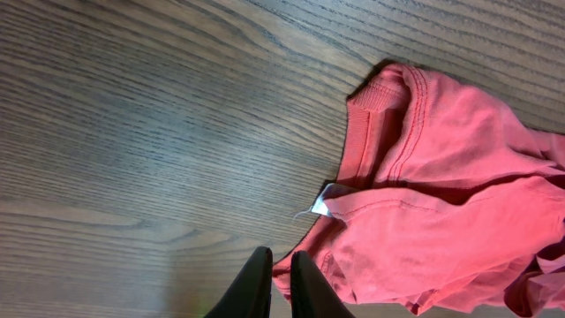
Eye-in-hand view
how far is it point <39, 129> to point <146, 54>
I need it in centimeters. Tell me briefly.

roughly 7.8 centimeters

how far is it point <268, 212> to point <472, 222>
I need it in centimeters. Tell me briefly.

roughly 17.2 centimeters

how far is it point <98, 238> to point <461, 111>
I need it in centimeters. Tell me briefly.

roughly 26.9 centimeters

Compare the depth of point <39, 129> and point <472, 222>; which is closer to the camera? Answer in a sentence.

Point <39, 129> is nearer the lens.

